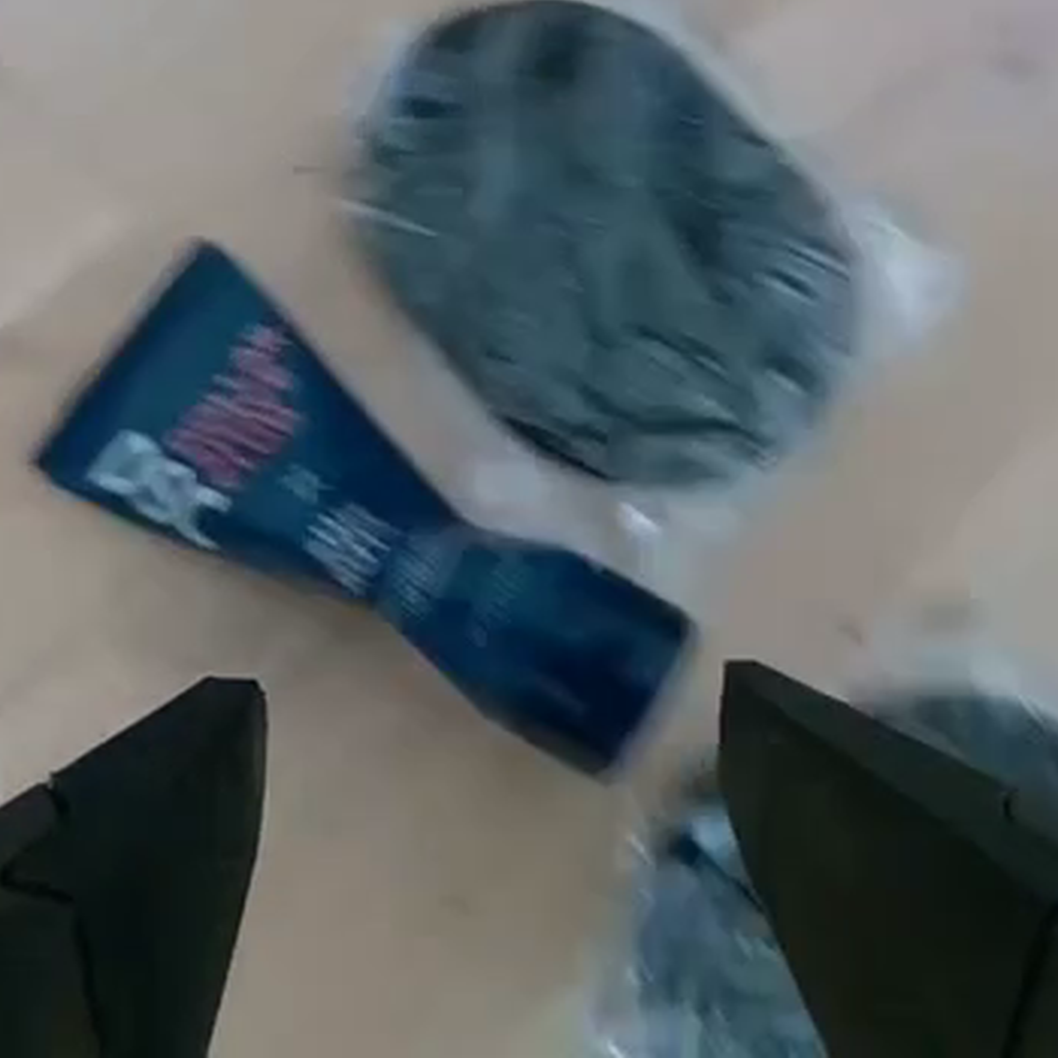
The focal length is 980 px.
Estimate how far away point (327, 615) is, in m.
0.158
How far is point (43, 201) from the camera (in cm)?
16.3
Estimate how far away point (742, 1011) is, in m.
0.144
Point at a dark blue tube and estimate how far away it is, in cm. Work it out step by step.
Pixel: (364, 530)
Opposite edges: (116, 349), (623, 750)
Span in pixels = √((623 - 116)² + (750 - 349)²) = 646 px
Actual span ≈ 9.3 cm
Distance = focal length · actual span / span in pixels = 980 · 9.3 / 646 = 14.1 cm
